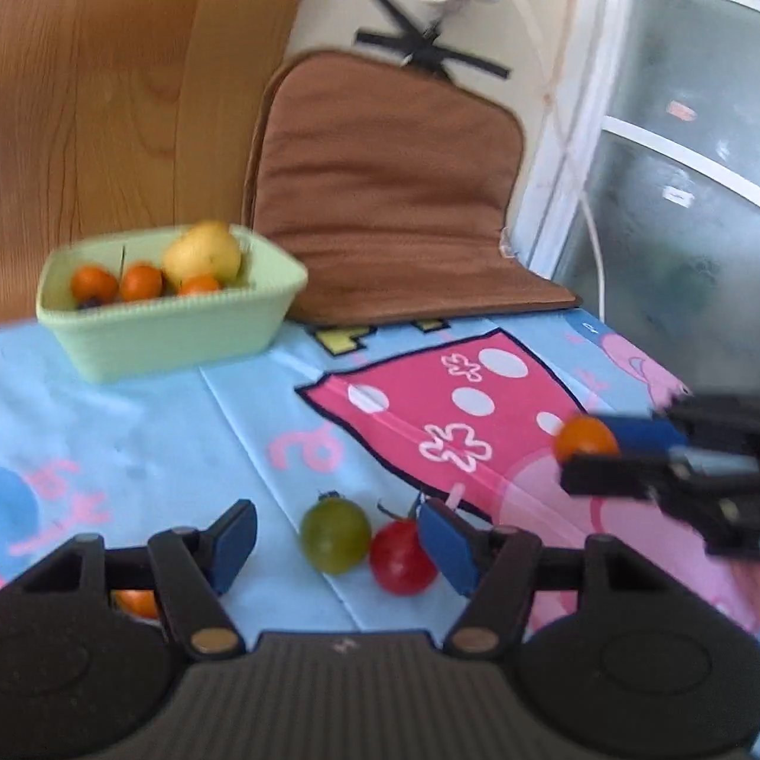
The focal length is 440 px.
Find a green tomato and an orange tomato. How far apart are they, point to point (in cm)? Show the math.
Green tomato: at (334, 526), depth: about 16.3 cm
Orange tomato: at (584, 433), depth: about 15.0 cm
Offset in the image plane: about 10.2 cm
Depth offset = 16.3 - 15.0 = 1.3 cm
Total distance = sqrt(offset in the image plane^2 + depth offset^2) = sqrt(10.2^2 + 1.3^2) = 10.3 cm
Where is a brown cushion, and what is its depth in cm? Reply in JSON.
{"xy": [384, 174], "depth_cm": 41.4}
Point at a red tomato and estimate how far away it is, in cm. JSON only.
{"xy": [400, 564], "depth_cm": 15.7}
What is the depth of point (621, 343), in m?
0.41
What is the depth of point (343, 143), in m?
0.37
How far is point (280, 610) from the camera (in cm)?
15.5
